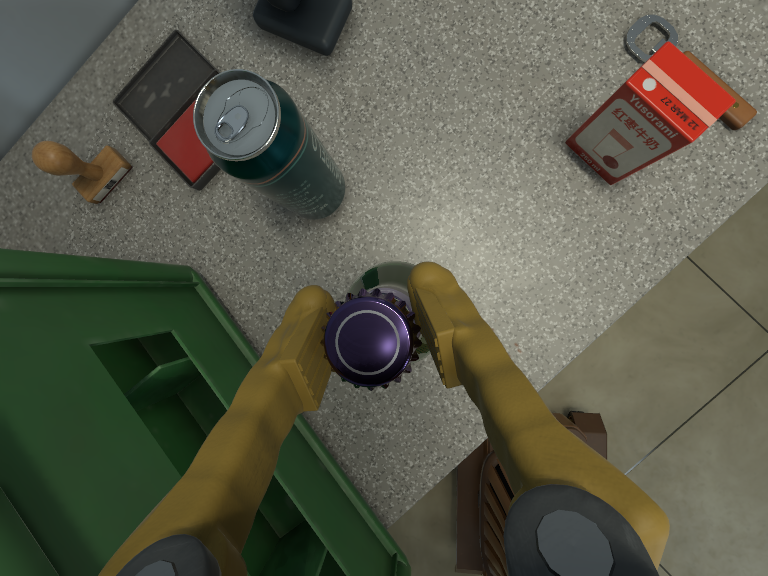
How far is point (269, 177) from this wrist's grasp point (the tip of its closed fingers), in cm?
14.3

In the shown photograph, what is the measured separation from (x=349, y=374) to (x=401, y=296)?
0.051 metres

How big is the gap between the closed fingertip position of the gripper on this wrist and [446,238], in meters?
0.242

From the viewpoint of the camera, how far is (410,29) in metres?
0.363

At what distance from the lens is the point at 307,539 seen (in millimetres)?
317

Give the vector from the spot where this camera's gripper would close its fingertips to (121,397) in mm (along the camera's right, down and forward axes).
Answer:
(-158, 60, 78)

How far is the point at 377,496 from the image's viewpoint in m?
0.369

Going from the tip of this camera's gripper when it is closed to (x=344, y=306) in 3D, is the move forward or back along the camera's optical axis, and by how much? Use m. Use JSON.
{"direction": "back", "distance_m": 0.031}

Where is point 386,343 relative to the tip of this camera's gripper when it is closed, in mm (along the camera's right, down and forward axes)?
(4, 9, -32)

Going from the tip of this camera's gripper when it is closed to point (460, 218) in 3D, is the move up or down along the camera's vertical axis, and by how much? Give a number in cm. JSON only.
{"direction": "up", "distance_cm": 8.0}

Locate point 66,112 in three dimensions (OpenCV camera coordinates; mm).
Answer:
(-371, -205, 405)

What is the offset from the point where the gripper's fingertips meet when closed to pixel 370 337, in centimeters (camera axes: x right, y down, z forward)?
(-0.1, 0.7, -3.2)

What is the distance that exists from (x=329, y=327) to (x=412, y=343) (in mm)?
26

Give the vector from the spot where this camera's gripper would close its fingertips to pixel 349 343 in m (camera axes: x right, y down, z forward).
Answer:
(-0.007, 0.009, -0.031)

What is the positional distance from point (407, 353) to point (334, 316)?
0.081 feet

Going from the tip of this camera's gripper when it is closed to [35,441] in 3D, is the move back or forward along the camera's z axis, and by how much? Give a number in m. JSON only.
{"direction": "forward", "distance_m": 0.027}

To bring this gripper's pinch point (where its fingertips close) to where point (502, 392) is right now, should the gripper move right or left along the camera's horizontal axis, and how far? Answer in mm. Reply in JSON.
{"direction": "right", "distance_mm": 29}

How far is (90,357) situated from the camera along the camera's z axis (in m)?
0.213

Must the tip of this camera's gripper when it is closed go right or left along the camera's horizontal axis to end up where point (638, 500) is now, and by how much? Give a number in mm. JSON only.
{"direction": "right", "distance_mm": 42}

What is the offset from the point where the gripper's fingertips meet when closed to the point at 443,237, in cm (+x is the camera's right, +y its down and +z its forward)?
(6.5, -6.0, 22.5)
